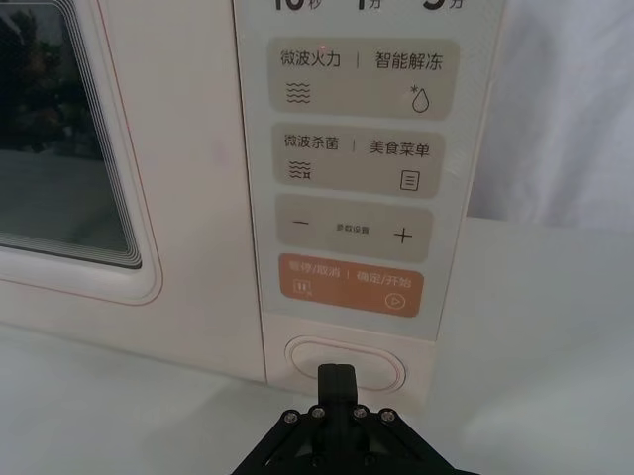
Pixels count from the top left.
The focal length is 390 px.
(1) Please tell me the depth of the orange key as seen from the camera. Measure in m.
Solution: 0.160 m
(2) Please tell me how long the orange key is. Measure in m.
Solution: 0.058 m
(3) How much distance lies between the orange key at (342, 285) and the button at (374, 370), point to point? Measure in m.
Solution: 0.049 m
